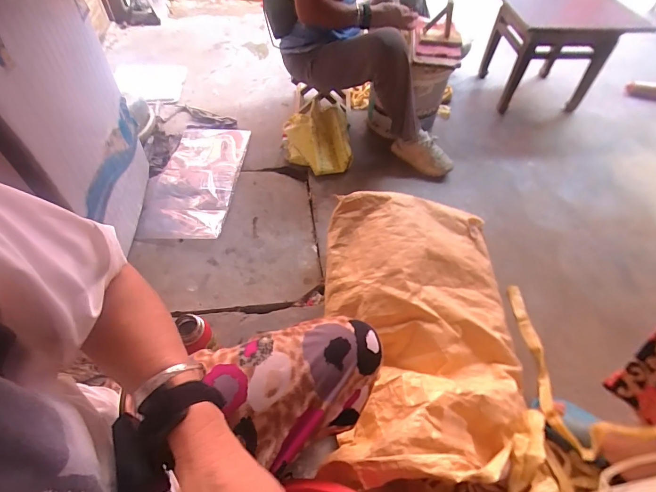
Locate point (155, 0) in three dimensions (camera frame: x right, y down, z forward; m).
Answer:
(-1.010, -1.438, 2.099)

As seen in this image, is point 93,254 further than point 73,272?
Yes

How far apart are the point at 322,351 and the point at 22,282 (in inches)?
11.66

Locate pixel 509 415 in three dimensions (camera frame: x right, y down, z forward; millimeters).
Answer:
(340, 317, 670)

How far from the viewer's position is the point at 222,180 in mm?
1270

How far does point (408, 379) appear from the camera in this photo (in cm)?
68.3

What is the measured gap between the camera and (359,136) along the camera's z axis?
134.6 cm

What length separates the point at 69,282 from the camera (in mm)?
266

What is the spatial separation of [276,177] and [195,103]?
2.260ft

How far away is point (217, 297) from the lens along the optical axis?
0.971 meters

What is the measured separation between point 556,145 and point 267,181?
40.70 inches

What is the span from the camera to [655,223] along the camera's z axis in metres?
1.094

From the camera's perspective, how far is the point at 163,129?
142.9cm

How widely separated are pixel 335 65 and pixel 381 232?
1.815 feet

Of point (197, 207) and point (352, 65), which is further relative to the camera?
point (197, 207)

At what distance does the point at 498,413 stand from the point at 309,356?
1.451ft

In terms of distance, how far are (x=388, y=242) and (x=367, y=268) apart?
80 mm

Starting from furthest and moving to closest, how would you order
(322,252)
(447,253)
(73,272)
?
(322,252) > (447,253) > (73,272)

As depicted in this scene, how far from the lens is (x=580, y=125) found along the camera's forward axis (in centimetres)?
133.4

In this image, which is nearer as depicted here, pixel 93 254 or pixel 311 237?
pixel 93 254

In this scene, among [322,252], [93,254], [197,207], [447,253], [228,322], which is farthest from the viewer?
[197,207]

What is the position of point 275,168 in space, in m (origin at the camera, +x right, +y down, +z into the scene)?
(-0.191, -0.284, 1.312)

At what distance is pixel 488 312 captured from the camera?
833 mm
